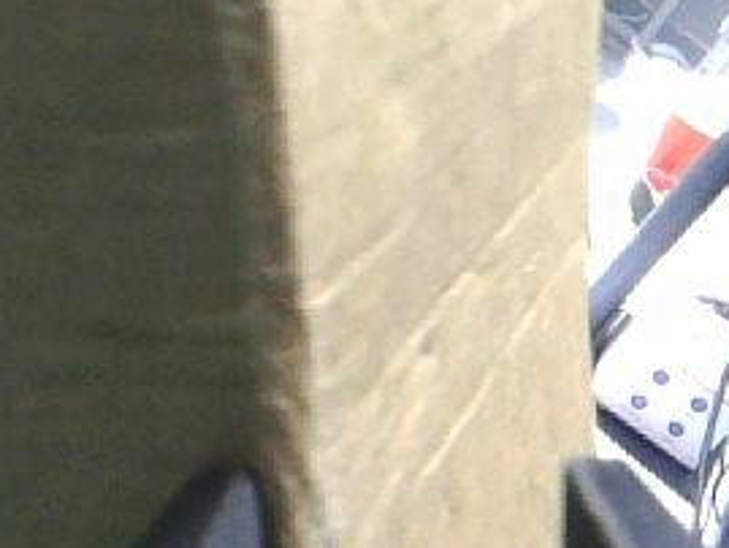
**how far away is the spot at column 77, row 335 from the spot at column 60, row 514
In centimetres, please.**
1.9

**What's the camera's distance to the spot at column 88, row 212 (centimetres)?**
11.0

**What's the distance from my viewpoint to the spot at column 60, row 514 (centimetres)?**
12.3

